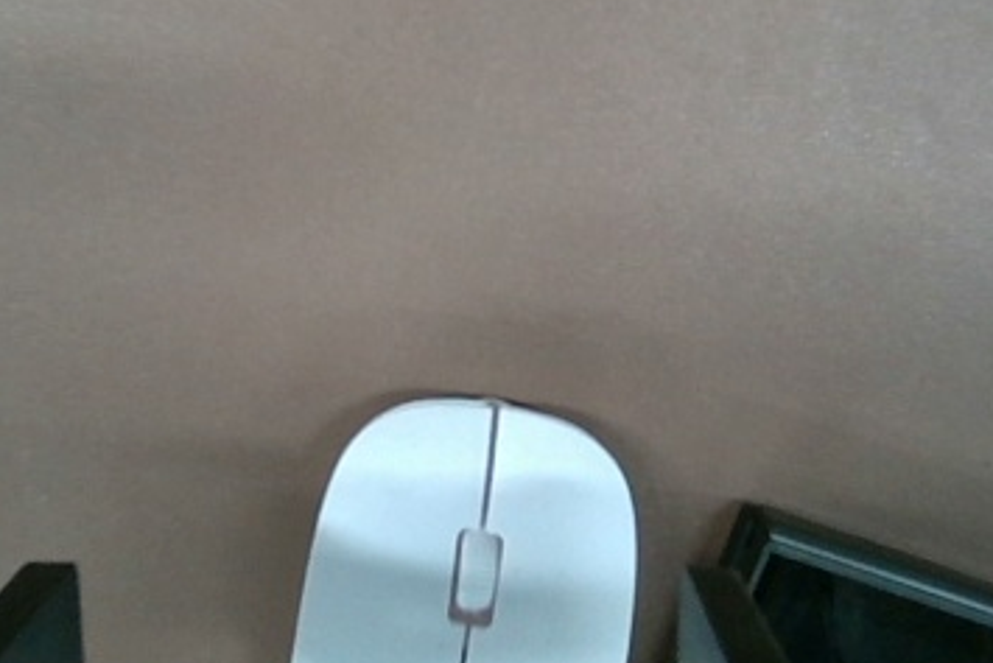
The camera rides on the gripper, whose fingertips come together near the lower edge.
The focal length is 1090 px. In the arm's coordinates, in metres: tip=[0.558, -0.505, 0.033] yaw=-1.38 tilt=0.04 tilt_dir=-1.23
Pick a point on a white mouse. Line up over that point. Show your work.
White mouse: pixel (457, 661)
Where the gripper would land: (382, 598)
Error right in the image ~ 0.012 m
Error up in the image ~ -0.011 m
Image right, in the arm's axes = (cos(yaw), sin(yaw)) = (cos(-1.38), sin(-1.38)) = (0.190, -0.982)
Image up, in the arm's axes = (-sin(yaw), cos(yaw)) = (0.982, 0.190)
Move = error right * image right + error up * image up = 0.012 * (0.190, -0.982) + (-0.011) * (0.982, 0.190) = (-0.009, -0.014) m
New position = tip + move = (0.558, -0.505) + (-0.009, -0.014) = (0.549, -0.519) m
Length of the move = sqrt((-0.009)**2 + (-0.014)**2) = 0.017 m
Lined up already (within 0.02 m)? 0.017 < 0.02, so yes
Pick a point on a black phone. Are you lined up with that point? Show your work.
Black phone: pixel (932, 639)
Where the gripper would land: (382, 598)
Error right in the image ~ 0.097 m
Error up in the image ~ -0.016 m
Image right, in the arm's axes = (cos(yaw), sin(yaw)) = (cos(-1.38), sin(-1.38)) = (0.190, -0.982)
Image up, in the arm's axes = (-sin(yaw), cos(yaw)) = (0.982, 0.190)
Move = error right * image right + error up * image up = 0.097 * (0.190, -0.982) + (-0.016) * (0.982, 0.190) = (0.003, -0.098) m
New position = tip + move = (0.558, -0.505) + (0.003, -0.098) = (0.561, -0.603) m
Length of the move = sqrt(0.003**2 + (-0.098)**2) = 0.098 m
Lined up (within 0.02 m)? 0.098 >= 0.02, so no
